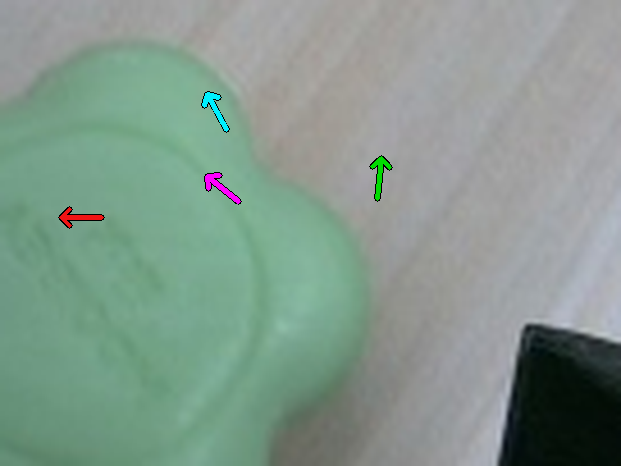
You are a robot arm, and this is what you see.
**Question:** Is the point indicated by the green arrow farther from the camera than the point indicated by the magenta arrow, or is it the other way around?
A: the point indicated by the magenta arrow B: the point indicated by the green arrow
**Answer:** B

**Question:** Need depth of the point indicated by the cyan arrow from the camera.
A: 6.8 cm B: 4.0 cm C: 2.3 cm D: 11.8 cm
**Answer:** D

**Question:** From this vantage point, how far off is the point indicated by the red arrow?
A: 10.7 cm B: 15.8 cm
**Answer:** A

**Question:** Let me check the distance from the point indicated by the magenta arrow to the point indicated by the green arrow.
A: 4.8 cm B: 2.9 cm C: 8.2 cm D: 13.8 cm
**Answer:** A

